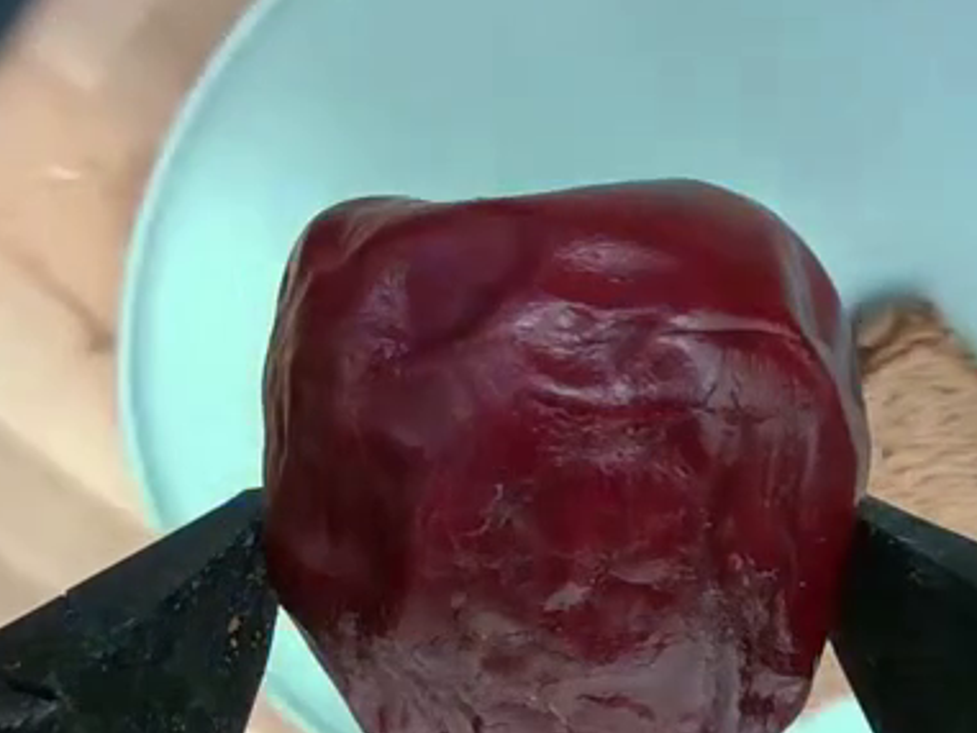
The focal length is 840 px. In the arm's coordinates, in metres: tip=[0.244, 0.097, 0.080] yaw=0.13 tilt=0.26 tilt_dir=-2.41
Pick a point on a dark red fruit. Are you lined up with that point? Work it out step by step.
Dark red fruit: pixel (567, 511)
Going straight down, the gripper lands at: (567, 533)
Offset right in the image ≈ 0.002 m
Offset up in the image ≈ 0.021 m
Image right, in the arm's axes = (cos(yaw), sin(yaw)) = (cos(0.13), sin(0.13)) = (0.992, 0.130)
Image up, in the arm's axes = (-sin(yaw), cos(yaw)) = (-0.130, 0.992)
Move = offset right × image right + offset up × image up = 0.002 × (0.992, 0.130) + 0.021 × (-0.130, 0.992) = (-0.001, 0.021) m
Target = tip + move = (0.244, 0.097) + (-0.001, 0.021) = (0.243, 0.118) m
Distance to move = √((-0.001)² + 0.021²) = 0.021 m
Lined up (within 0.02 m)? 0.021 ≥ 0.02, so no
